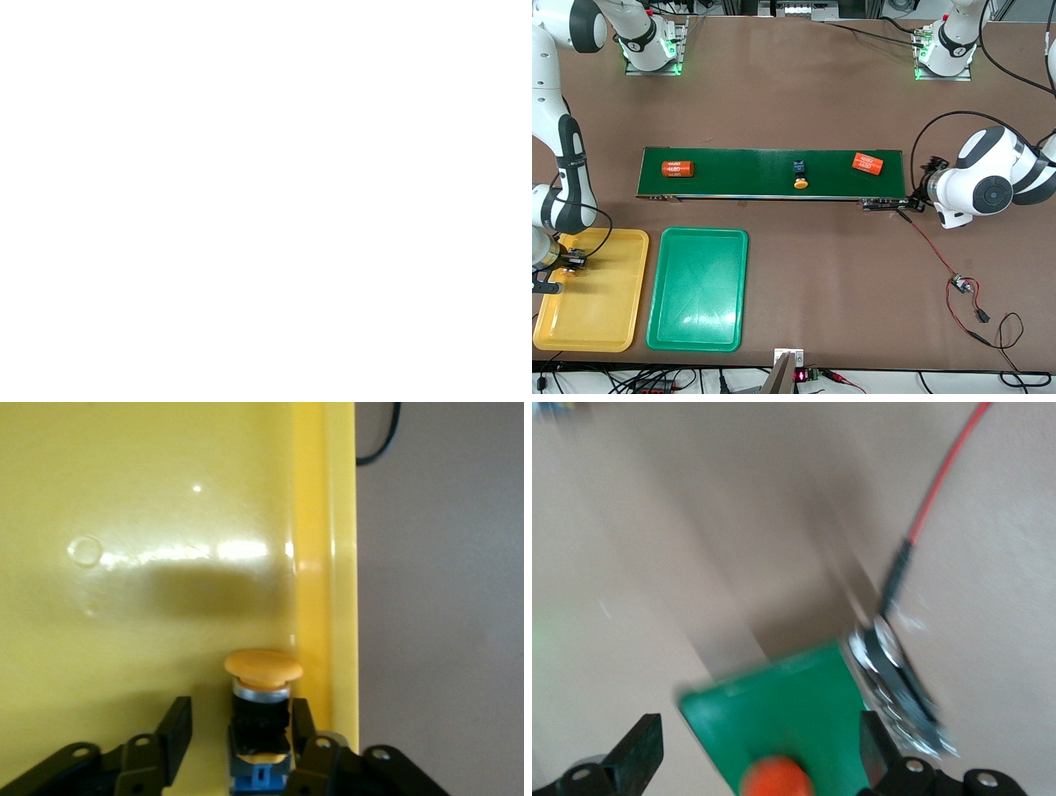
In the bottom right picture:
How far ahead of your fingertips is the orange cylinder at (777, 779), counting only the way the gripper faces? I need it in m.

0.072 meters

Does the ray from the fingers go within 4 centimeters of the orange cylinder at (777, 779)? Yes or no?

no

